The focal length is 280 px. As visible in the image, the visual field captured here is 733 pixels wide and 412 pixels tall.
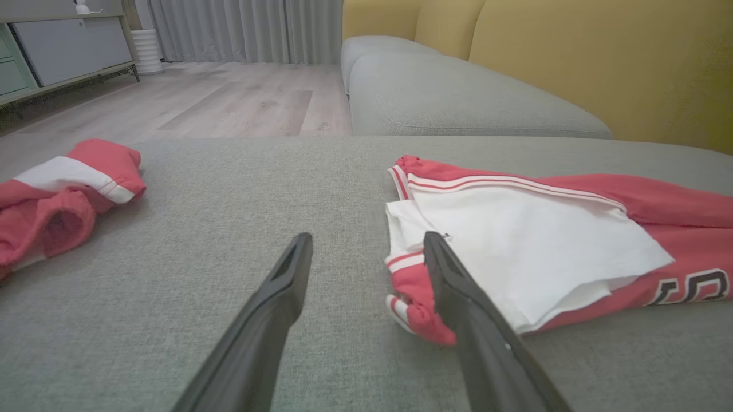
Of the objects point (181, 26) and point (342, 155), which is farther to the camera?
point (181, 26)

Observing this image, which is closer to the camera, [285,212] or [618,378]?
[618,378]

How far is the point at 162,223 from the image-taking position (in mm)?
206

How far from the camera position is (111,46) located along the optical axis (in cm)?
191.9

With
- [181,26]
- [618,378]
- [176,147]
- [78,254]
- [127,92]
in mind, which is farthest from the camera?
[181,26]

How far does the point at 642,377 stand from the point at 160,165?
416 millimetres

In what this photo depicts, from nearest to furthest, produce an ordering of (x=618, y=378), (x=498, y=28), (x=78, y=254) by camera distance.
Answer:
(x=618, y=378) < (x=78, y=254) < (x=498, y=28)

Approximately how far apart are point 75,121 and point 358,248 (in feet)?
6.963

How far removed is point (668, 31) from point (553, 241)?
736mm

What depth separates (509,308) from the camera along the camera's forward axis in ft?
0.458

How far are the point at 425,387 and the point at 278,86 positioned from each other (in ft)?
8.204

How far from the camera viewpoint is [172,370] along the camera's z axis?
4.98 inches

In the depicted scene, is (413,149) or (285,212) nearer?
(285,212)

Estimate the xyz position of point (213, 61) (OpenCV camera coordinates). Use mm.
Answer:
(-1747, -1802, 3131)

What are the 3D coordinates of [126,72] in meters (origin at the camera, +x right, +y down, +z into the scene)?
(-2.214, -1.346, 2.467)

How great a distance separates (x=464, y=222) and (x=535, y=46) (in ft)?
3.517

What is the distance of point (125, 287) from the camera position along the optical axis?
16.0 centimetres

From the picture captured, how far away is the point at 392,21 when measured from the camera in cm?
233.5

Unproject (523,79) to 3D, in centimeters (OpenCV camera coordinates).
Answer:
(56.5, -50.2, 99.1)

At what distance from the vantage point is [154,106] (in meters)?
1.702

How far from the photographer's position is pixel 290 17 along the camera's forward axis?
296.7cm

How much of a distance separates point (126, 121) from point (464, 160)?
1.900 m

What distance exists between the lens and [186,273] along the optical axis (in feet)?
0.555
